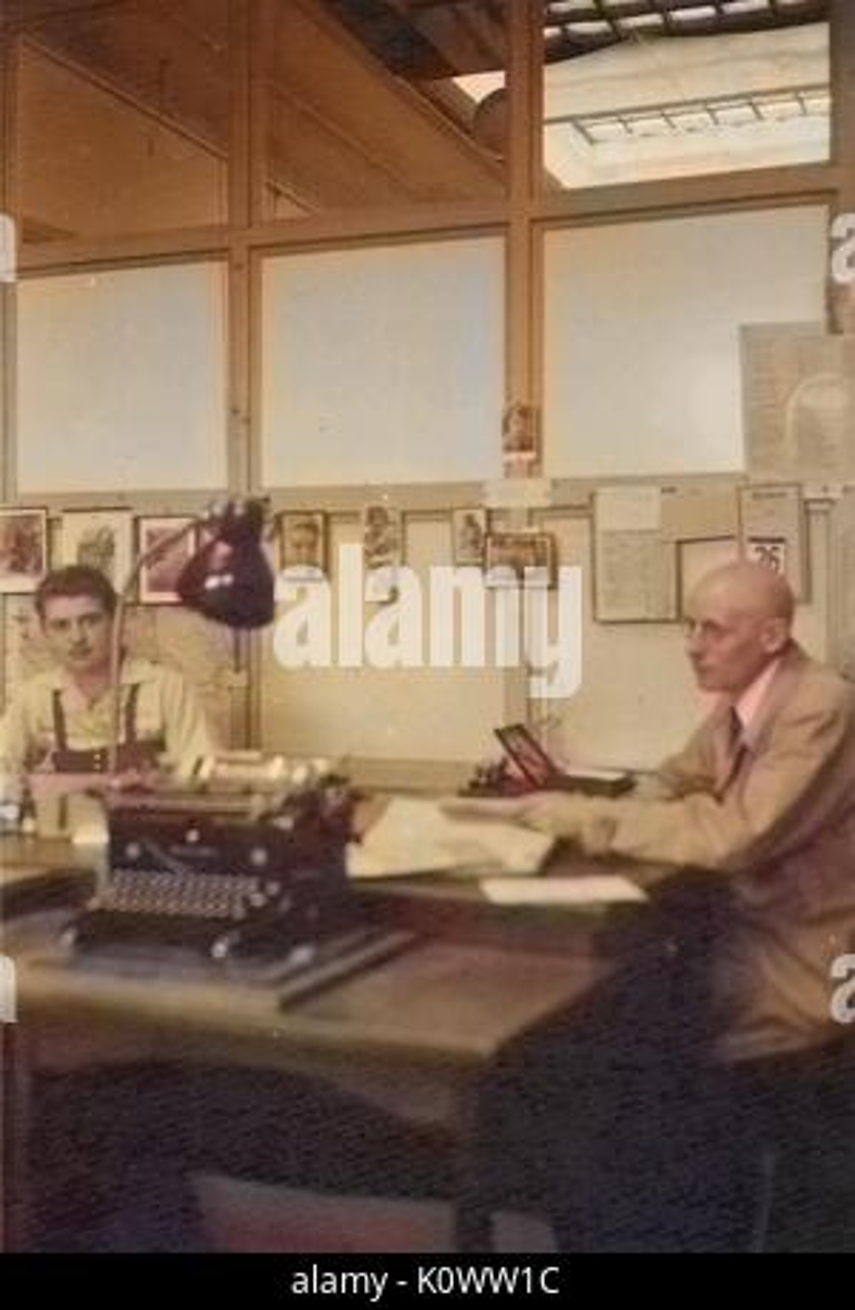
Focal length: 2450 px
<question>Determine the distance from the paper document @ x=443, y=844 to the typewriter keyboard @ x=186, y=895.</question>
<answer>0.41 m.</answer>
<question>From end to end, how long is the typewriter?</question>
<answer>0.45 m.</answer>
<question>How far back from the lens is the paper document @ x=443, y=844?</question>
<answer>3.78 m.</answer>
